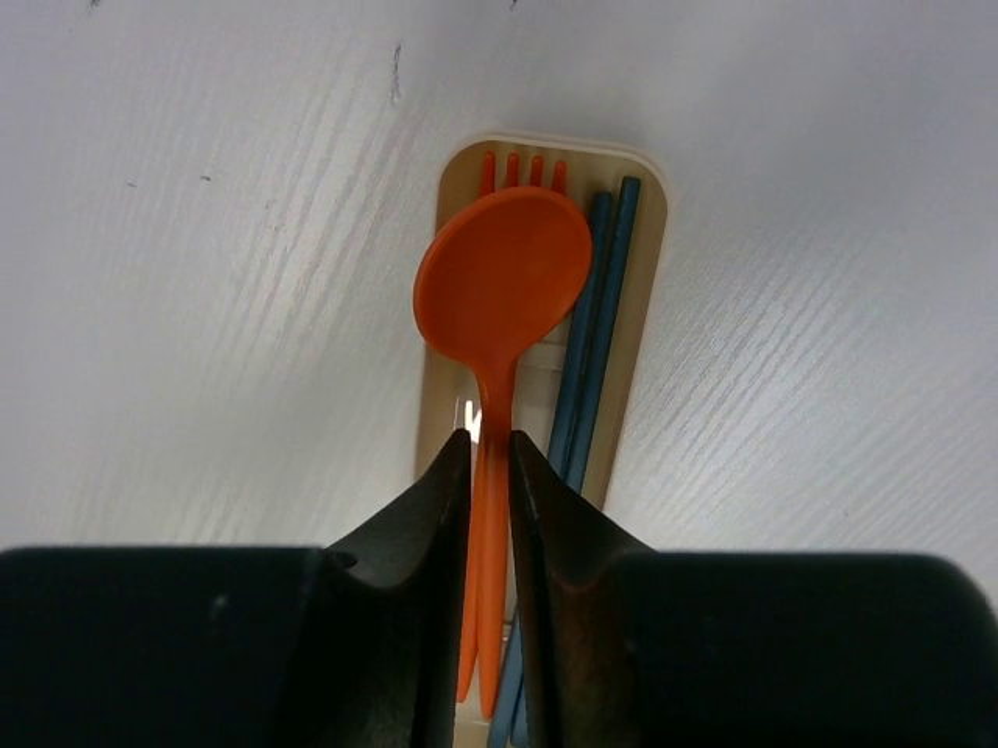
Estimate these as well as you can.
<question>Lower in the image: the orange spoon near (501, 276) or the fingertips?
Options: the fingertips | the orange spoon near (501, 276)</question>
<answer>the fingertips</answer>
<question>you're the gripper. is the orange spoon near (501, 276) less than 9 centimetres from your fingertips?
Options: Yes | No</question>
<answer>Yes</answer>
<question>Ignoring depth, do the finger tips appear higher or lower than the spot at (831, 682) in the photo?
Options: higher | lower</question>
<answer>higher</answer>
